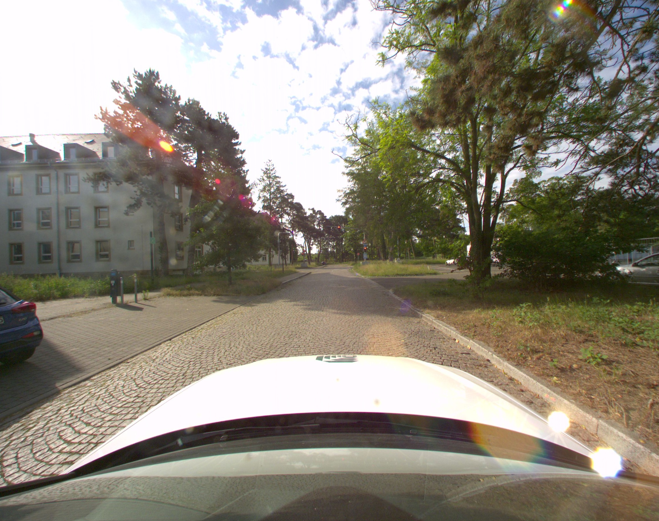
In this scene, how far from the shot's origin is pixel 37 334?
170 inches

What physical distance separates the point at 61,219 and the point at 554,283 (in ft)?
130

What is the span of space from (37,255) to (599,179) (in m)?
42.1

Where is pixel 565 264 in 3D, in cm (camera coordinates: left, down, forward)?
(-881, 15, 923)

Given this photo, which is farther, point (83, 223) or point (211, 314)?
point (83, 223)

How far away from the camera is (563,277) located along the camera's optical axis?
8.30 metres

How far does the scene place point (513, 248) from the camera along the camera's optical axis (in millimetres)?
9390

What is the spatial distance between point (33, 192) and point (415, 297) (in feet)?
126

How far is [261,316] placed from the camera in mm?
7253

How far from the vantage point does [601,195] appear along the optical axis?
22.6 feet

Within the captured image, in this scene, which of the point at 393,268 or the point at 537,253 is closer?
the point at 537,253

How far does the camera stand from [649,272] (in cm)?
846

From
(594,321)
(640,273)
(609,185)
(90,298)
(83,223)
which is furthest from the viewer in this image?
(83,223)

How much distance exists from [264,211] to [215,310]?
55.4 m

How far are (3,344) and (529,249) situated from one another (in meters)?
12.5

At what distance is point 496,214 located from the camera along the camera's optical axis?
12519mm

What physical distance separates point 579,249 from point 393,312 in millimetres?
5811

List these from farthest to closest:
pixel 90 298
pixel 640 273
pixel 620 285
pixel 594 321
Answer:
pixel 90 298 → pixel 640 273 → pixel 620 285 → pixel 594 321

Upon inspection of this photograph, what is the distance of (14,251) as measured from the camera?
26415 mm

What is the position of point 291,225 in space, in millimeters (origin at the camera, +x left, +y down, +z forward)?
(8946, -7975, 58646)

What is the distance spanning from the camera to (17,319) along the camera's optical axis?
4017 millimetres

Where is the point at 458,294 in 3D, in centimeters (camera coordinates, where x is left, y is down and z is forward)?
(-455, 118, 880)

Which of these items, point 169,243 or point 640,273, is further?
point 169,243
